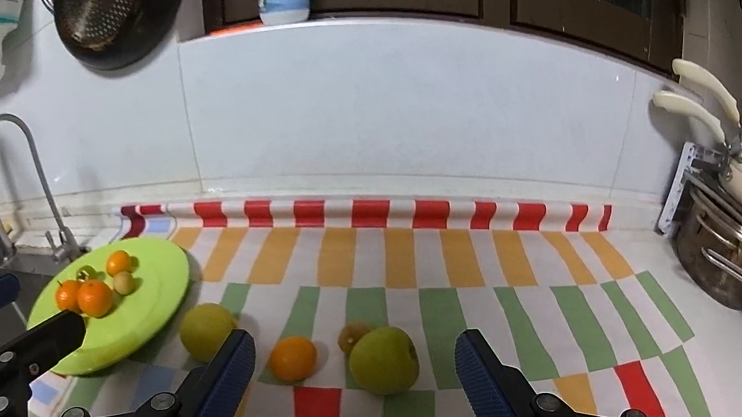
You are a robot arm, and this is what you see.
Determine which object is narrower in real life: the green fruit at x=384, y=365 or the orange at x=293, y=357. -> orange
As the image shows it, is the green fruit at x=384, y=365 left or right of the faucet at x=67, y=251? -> right
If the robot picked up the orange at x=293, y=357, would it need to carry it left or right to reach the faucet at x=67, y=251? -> left
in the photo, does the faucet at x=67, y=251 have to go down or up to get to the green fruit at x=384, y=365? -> down
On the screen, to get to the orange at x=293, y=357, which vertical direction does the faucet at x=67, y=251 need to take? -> down
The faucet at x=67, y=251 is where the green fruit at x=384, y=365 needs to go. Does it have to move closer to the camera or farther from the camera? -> farther
